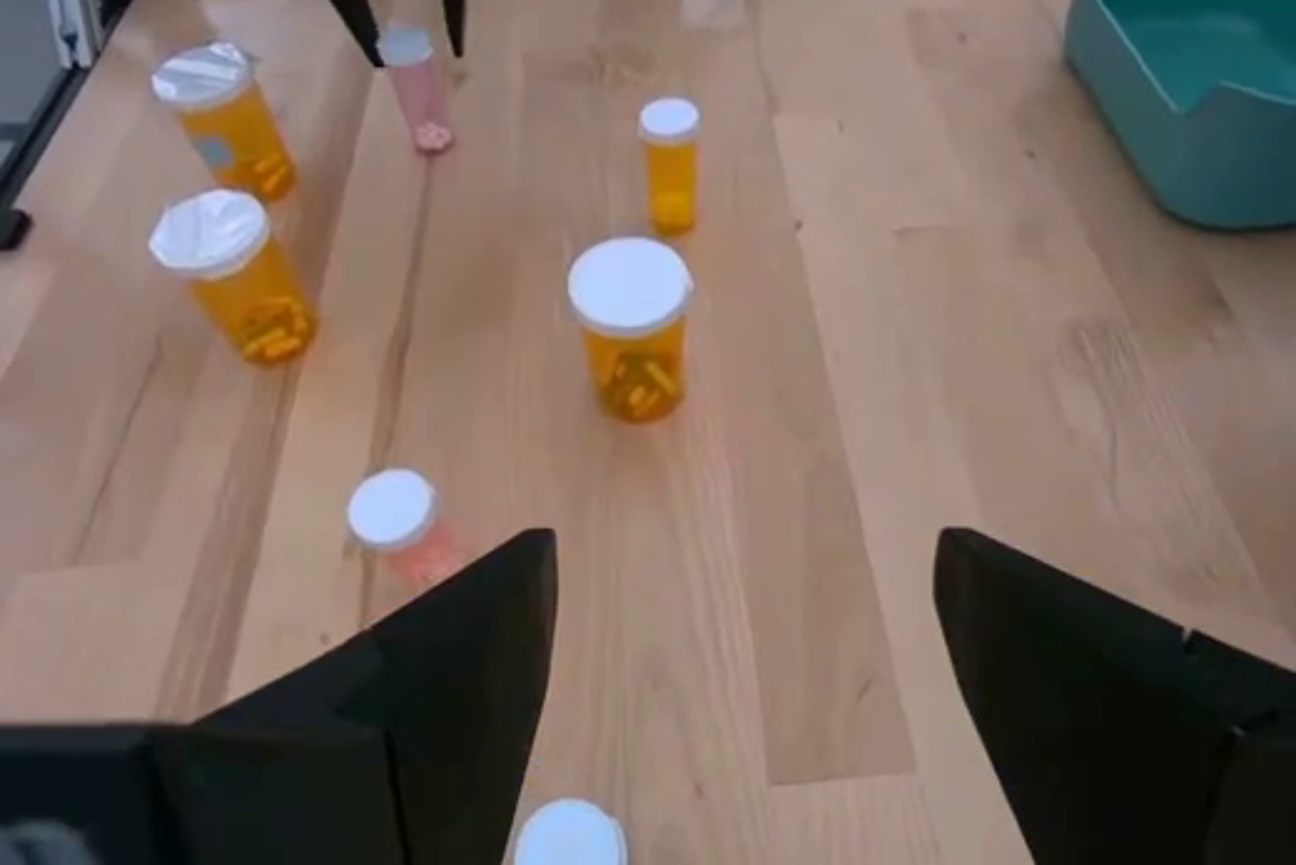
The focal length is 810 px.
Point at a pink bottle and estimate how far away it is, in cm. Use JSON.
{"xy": [405, 46], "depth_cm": 40.5}
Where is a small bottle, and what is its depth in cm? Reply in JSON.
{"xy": [671, 118], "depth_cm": 35.8}
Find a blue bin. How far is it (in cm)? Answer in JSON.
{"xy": [1242, 46], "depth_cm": 46.8}
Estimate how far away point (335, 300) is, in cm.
38.8
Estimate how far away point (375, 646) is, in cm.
7.0
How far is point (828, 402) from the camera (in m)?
0.343
